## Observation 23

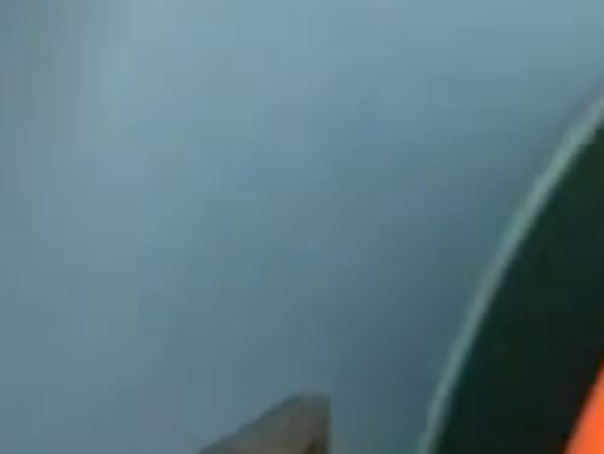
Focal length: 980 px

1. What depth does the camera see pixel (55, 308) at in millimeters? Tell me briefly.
About 157 mm.
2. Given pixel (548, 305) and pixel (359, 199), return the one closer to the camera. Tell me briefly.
Looks like pixel (548, 305).
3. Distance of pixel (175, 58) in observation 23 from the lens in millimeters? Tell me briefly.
Close to 164 mm.
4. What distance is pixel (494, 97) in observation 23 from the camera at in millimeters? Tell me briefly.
194 mm or so.
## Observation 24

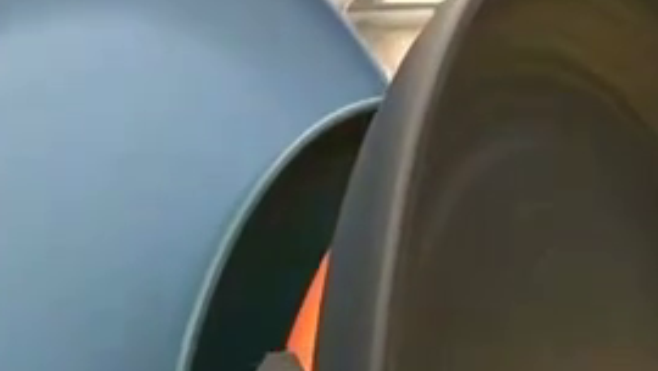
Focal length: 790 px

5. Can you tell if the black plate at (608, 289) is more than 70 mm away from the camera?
Yes.
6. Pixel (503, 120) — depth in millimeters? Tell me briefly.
It's about 153 mm away.
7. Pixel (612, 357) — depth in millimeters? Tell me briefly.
About 180 mm from the camera.
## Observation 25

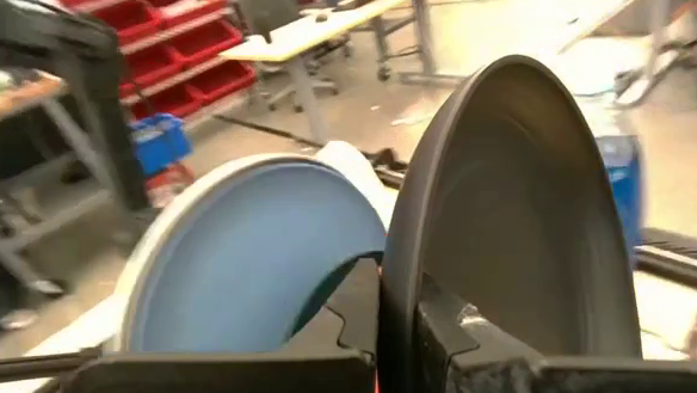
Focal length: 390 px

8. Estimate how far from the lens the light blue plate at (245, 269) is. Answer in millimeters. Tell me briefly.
322 mm.
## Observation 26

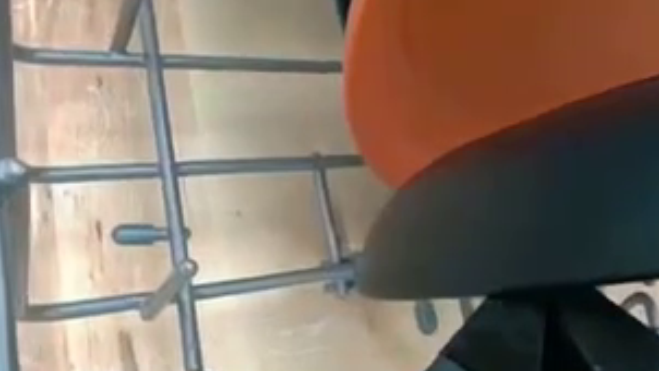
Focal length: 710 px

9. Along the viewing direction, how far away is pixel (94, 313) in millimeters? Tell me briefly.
220 mm, roughly.
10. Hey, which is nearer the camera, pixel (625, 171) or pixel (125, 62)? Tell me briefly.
It's pixel (625, 171).
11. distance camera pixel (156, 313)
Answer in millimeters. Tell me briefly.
Close to 225 mm.
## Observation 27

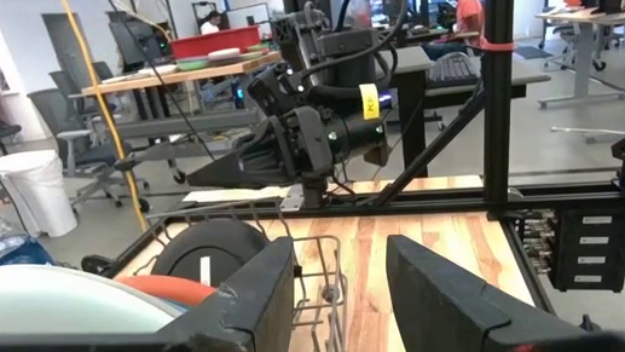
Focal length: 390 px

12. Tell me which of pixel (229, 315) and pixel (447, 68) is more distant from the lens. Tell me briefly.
Pixel (447, 68) lies farther out.
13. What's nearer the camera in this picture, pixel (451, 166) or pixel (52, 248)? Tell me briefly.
Pixel (52, 248), it seems.
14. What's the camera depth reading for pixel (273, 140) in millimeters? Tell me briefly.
It's about 350 mm away.
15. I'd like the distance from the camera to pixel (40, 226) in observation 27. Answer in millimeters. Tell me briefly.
2591 mm or so.
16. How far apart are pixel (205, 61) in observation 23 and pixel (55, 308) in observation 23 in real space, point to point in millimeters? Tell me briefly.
About 47 mm.
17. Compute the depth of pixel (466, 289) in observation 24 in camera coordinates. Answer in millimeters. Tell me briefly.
It's about 147 mm away.
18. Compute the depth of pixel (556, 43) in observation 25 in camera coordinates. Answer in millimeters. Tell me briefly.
Estimated at 2941 mm.
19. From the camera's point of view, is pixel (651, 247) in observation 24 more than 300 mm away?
No.
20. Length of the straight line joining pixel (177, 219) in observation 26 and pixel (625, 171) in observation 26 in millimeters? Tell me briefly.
My estimate is 181 mm.
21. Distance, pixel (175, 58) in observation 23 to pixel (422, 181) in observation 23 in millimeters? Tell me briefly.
About 53 mm apart.
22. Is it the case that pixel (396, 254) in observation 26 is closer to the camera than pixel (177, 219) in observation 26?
Yes.
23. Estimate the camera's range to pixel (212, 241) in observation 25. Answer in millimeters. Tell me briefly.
Around 305 mm.
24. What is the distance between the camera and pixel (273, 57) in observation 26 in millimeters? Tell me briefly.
Estimated at 268 mm.
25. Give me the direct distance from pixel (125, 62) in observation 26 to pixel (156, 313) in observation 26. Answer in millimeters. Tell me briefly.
Straight line: 84 mm.
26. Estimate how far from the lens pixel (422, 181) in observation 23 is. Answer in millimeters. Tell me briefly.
Estimated at 187 mm.
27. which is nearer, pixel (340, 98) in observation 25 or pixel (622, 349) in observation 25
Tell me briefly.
Pixel (622, 349) in observation 25 is the nearer one.
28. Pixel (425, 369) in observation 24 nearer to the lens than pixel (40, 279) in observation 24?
Yes.
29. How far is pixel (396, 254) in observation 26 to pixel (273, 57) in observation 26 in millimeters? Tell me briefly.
I'd say 177 mm.
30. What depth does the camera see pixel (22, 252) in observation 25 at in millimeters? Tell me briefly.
About 2000 mm from the camera.
